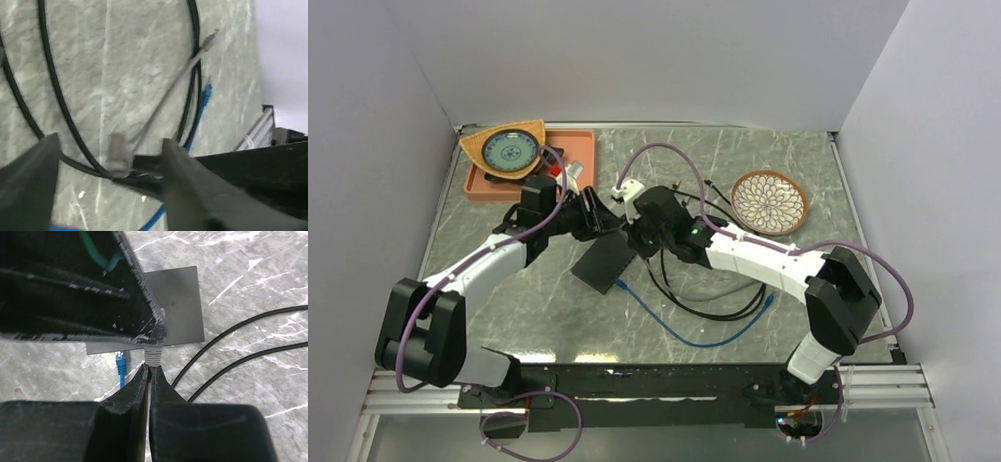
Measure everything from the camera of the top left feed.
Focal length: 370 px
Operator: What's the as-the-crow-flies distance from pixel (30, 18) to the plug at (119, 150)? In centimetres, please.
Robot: about 16.9 cm
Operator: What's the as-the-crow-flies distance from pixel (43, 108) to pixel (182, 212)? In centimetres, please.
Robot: about 23.3 cm
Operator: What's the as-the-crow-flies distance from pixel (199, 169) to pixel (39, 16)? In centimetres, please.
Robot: about 22.9 cm
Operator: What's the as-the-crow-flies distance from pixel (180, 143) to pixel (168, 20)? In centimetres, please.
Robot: about 16.0 cm
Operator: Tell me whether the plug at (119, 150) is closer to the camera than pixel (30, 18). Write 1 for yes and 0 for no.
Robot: 0
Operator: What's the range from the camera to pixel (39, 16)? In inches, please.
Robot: about 11.3 in
